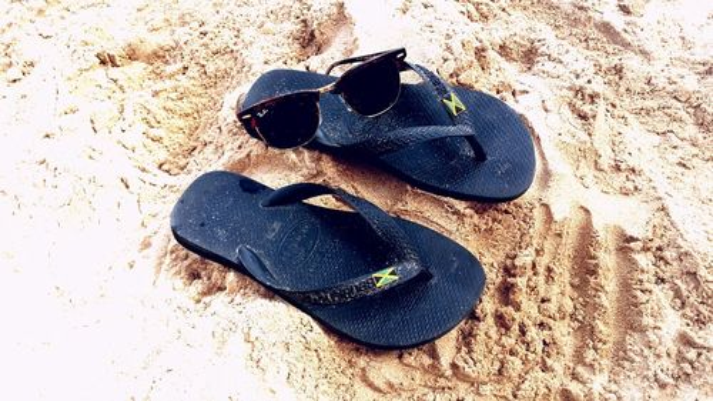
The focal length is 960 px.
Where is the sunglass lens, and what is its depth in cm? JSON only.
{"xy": [285, 120], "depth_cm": 76.1}
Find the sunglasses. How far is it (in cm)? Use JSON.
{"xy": [304, 104], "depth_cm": 76.4}
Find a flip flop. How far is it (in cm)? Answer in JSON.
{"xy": [334, 257], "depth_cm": 74.5}
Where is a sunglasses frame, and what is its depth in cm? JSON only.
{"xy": [330, 87], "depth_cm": 76.7}
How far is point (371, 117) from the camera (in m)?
0.803
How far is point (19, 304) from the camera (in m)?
0.721
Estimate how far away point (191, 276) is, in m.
0.746
